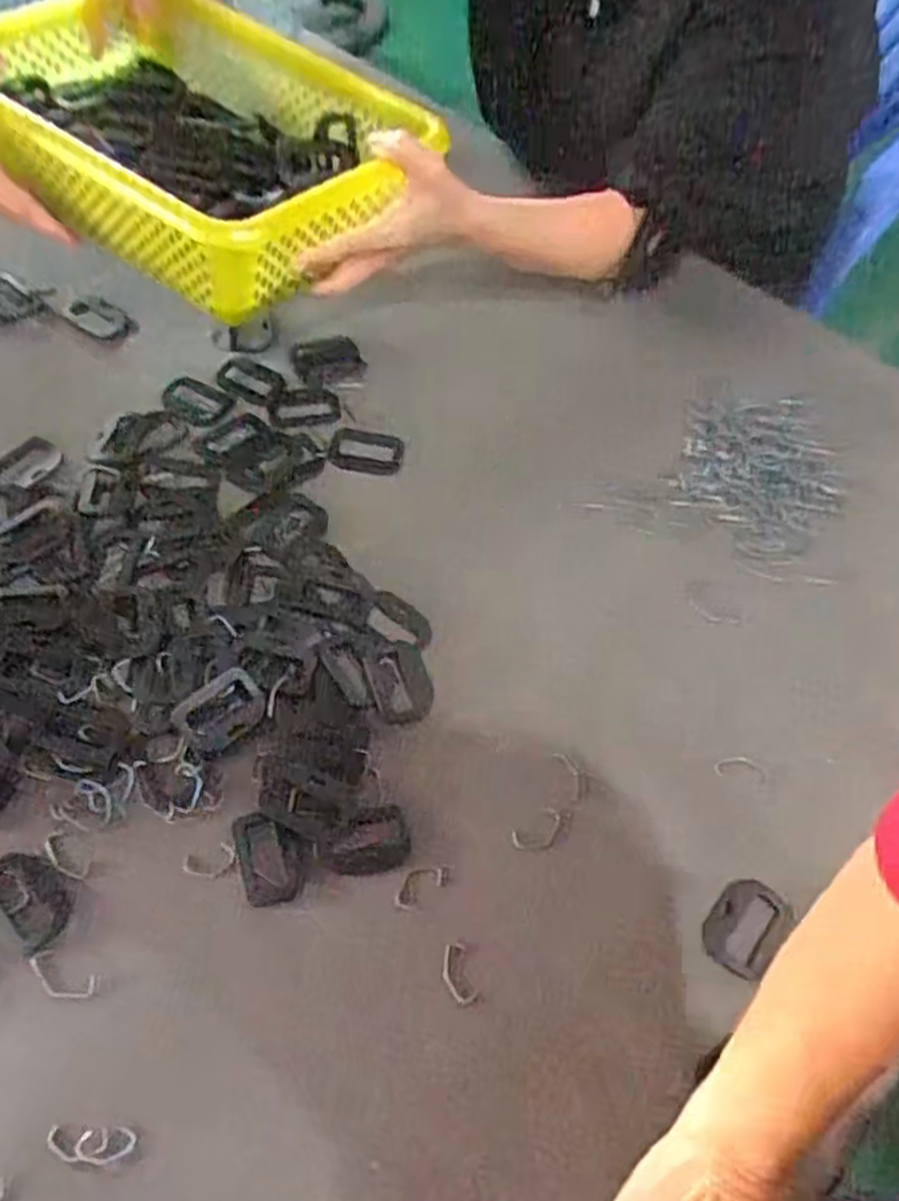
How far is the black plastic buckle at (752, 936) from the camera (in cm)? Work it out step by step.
Endpoints: (770, 887), (719, 967)
Real size ≈ 6.0 cm
Size in pixels = √((770 − 719)² + (967 − 887)²) = 95 px
Focal length ≈ 840 px
Depth = focal length × real size ÷ size in pixels = 840 × 6.0 ÷ 95 = 53.1 cm
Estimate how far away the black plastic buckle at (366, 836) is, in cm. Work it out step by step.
Endpoints: (323, 844), (411, 844)
Real size ≈ 5.8 cm
Size in pixels = 411 − 323 = 88 px
Depth = focal length × real size ÷ size in pixels = 840 × 5.8 ÷ 88 = 55.4 cm
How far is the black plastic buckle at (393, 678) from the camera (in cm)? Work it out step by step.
Endpoints: (388, 643), (413, 723)
Real size ≈ 6.0 cm
Size in pixels = √((413 − 388)² + (723 − 643)²) = 84 px
Depth = focal length × real size ÷ size in pixels = 840 × 6.0 ÷ 84 = 60.0 cm
